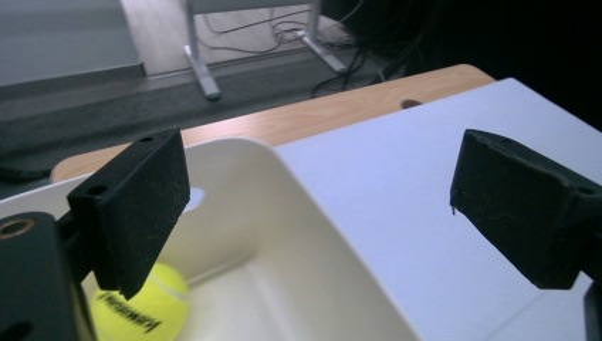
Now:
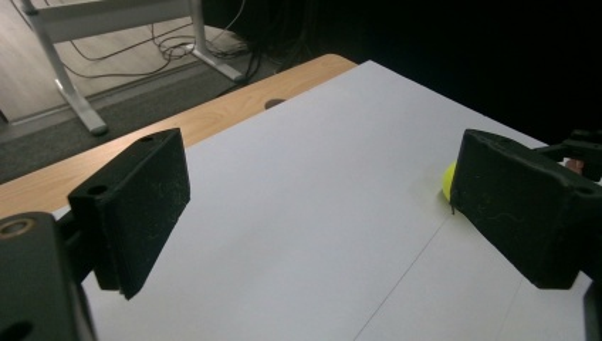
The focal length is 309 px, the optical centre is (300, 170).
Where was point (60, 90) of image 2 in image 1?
[187, 55]
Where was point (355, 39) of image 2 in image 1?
[476, 50]
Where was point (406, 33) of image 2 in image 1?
[541, 53]
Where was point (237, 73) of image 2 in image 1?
[341, 65]
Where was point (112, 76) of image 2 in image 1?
[230, 49]
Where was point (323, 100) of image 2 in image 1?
[461, 109]
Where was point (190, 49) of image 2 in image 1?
[301, 35]
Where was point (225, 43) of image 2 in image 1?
[333, 34]
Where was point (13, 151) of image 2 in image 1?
[146, 100]
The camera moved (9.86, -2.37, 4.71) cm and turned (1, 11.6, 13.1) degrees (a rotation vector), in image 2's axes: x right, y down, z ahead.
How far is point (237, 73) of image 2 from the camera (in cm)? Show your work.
In image 1: (341, 65)
Lens distortion: small
Without the rotation = (341, 65) rotated by (-1, -11.6, -13.1) degrees = (255, 71)
Disparity in x = 255 - 237 = 18 px
Pixels from centre = 255 - 300 = -45 px
Depth = (focal length * move right - pixels from centre * move ahead) / disparity = (309 * 9.86 - (-45) * 4.71) / 18 = (3046.74 - (-211.95)) / 18 = 3258.69 / 18 = 181.0 cm
